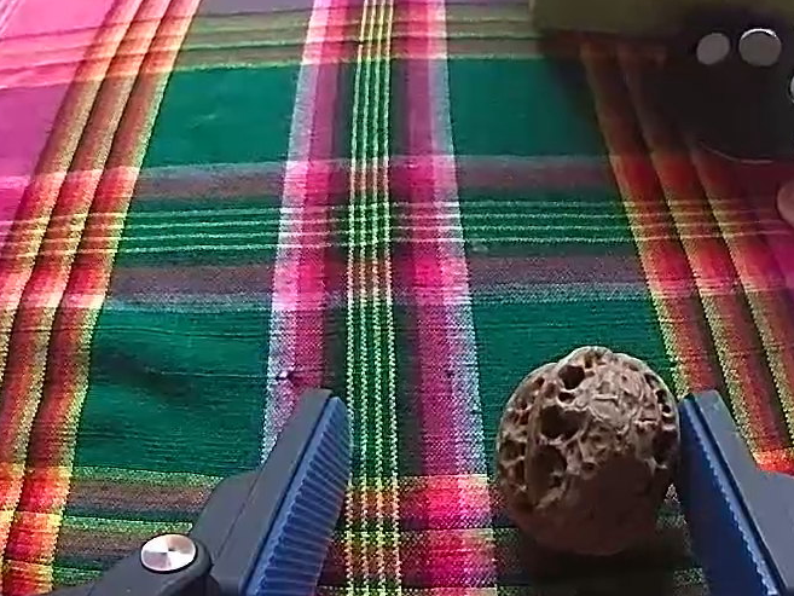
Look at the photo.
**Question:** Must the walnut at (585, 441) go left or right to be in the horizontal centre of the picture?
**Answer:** Left

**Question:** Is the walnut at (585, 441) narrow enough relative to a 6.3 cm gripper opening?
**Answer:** Yes

